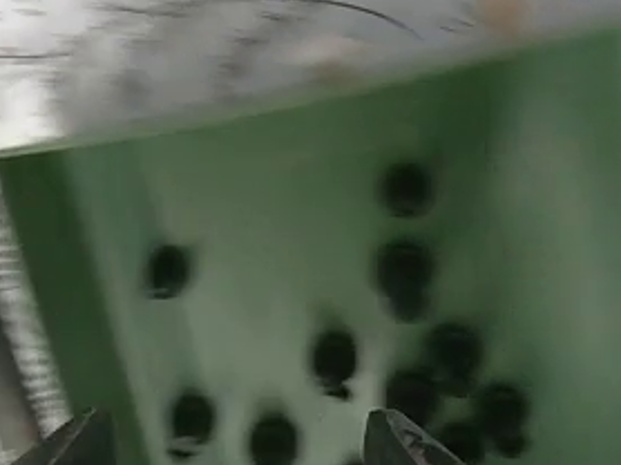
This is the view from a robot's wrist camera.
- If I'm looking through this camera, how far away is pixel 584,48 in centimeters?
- Roughly 27 cm
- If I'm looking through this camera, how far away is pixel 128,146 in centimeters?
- Roughly 28 cm
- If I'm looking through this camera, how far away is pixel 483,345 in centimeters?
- Roughly 29 cm
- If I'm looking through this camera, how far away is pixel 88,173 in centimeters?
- Roughly 28 cm
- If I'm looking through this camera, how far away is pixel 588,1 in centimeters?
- Roughly 27 cm
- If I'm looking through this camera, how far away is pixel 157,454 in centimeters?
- Roughly 30 cm
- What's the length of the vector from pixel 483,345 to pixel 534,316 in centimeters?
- Roughly 2 cm
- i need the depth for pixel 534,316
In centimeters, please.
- Roughly 28 cm
